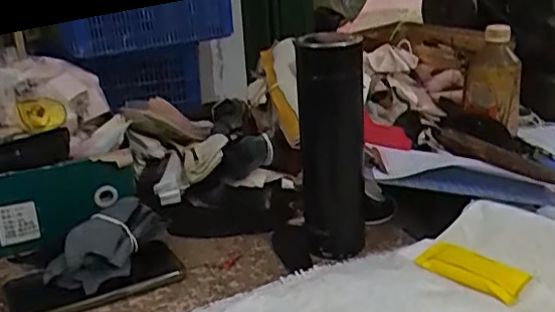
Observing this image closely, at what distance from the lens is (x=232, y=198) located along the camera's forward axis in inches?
29.05

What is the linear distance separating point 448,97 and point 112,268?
56.8cm

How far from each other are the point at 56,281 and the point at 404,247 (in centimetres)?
35.4

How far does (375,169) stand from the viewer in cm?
66.9

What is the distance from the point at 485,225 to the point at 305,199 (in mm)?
193

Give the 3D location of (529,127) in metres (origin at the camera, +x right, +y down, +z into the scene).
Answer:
(0.419, -0.048, 0.982)

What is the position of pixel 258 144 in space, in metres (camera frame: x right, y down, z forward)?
(-0.024, -0.015, 0.768)

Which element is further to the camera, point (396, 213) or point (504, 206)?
point (396, 213)

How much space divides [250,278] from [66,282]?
0.18 m

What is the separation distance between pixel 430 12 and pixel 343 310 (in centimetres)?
77.8

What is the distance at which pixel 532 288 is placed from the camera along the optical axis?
55.0 centimetres

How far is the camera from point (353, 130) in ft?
2.00

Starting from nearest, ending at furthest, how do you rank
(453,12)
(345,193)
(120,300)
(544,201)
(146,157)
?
(120,300) < (345,193) < (544,201) < (146,157) < (453,12)

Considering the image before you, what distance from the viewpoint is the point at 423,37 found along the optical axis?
3.583ft

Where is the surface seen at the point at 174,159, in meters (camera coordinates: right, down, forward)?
(-0.141, 0.005, 0.807)

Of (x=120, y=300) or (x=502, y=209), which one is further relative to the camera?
(x=502, y=209)

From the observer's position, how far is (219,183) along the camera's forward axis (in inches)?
29.40

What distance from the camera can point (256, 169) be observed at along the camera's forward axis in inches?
30.05

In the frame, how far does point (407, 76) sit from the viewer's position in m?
0.92

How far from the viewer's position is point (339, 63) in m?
0.57

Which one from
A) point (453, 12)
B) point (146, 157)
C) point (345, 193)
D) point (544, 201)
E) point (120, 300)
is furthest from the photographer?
point (453, 12)

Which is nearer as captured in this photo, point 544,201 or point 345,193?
point 345,193

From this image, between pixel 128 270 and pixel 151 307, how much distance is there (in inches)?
1.90
